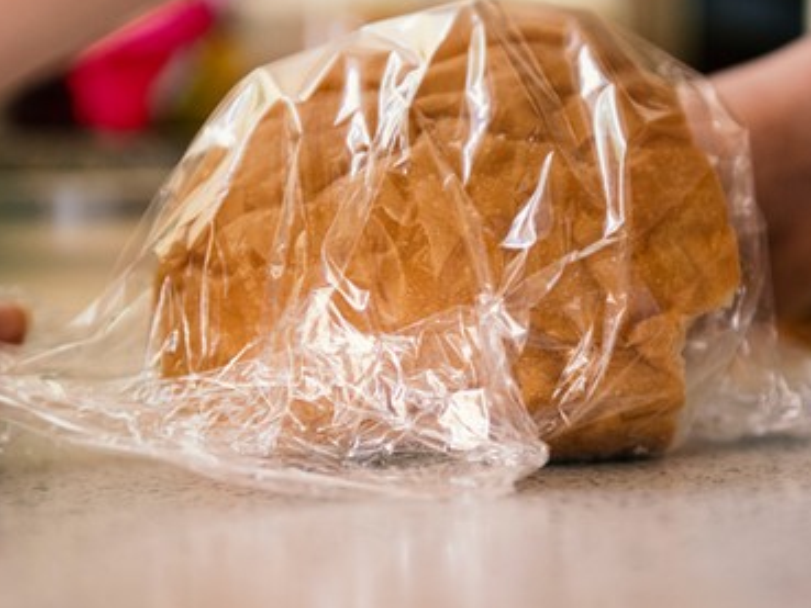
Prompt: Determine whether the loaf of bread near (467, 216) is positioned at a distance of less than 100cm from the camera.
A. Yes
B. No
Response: A. Yes

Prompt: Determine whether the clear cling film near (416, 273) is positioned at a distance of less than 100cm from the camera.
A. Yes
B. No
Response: A. Yes

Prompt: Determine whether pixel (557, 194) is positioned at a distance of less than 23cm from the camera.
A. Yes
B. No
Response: B. No

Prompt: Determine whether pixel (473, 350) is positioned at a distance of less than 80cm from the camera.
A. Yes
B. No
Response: A. Yes

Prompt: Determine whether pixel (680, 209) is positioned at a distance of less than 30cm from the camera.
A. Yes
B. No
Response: B. No

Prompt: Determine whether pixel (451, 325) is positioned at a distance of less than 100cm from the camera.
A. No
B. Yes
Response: B. Yes

